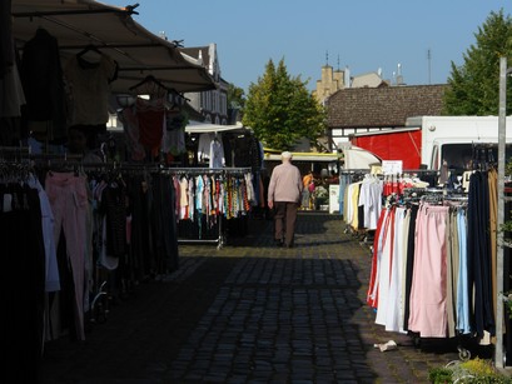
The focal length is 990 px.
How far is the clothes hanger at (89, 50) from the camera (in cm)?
1110.9
